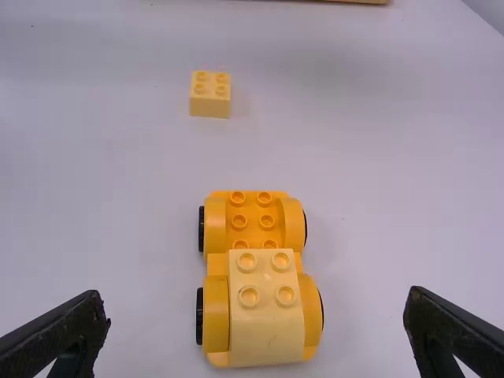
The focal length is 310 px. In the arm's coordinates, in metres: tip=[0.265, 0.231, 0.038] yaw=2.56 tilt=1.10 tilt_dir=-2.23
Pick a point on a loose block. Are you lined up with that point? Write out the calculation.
Loose block: at (209, 95)
Spot straight below the gripper: (240, 337)
Offset right in the picture ≈ -0.026 m
Offset up in the picture ≈ 0.177 m
Picture right, in the arm's axes = (cos(yaw), sin(yaw)) = (cos(2.56), sin(2.56)) = (-0.836, 0.549)
Picture up, in the arm's axes = (-sin(yaw), cos(yaw)) = (-0.549, -0.836)
Move = offset right × picture right + offset up × picture up = -0.026 × (-0.836, 0.549) + 0.177 × (-0.549, -0.836) = (-0.075, -0.162) m
New position = tip + move = (0.265, 0.231) + (-0.075, -0.162) = (0.190, 0.069) m
Distance to move = √((-0.075)² + (-0.162)²) = 0.179 m
Lined up (within 0.02 m)? 0.179 ≥ 0.02, so no
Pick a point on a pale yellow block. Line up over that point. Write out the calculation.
Pale yellow block: at (266, 316)
Spot straight below the gripper: (240, 337)
Offset right in the picture ≈ 0.011 m
Offset up in the picture ≈ 0.009 m
Picture right, in the arm's axes = (cos(yaw), sin(yaw)) = (cos(2.56), sin(2.56)) = (-0.836, 0.549)
Picture up, in the arm's axes = (-sin(yaw), cos(yaw)) = (-0.549, -0.836)
Move = offset right × picture right + offset up × picture up = 0.011 × (-0.836, 0.549) + 0.009 × (-0.549, -0.836) = (-0.014, -0.001) m
New position = tip + move = (0.265, 0.231) + (-0.014, -0.001) = (0.251, 0.230) m
Distance to move = √((-0.014)² + (-0.001)²) = 0.014 m
Lined up to begin with (within 0.02 m)? 0.014 < 0.02, so yes
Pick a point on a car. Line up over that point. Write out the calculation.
Car: at (253, 221)
Spot straight below the gripper: (240, 337)
Offset right in the picture ≈ 0.008 m
Offset up in the picture ≈ 0.066 m
Picture right, in the arm's axes = (cos(yaw), sin(yaw)) = (cos(2.56), sin(2.56)) = (-0.836, 0.549)
Picture up, in the arm's axes = (-sin(yaw), cos(yaw)) = (-0.549, -0.836)
Move = offset right × picture right + offset up × picture up = 0.008 × (-0.836, 0.549) + 0.066 × (-0.549, -0.836) = (-0.043, -0.051) m
New position = tip + move = (0.265, 0.231) + (-0.043, -0.051) = (0.222, 0.180) m
Distance to move = √((-0.043)² + (-0.051)²) = 0.067 m
Lined up to begin with (within 0.02 m)? 0.067 ≥ 0.02, so no
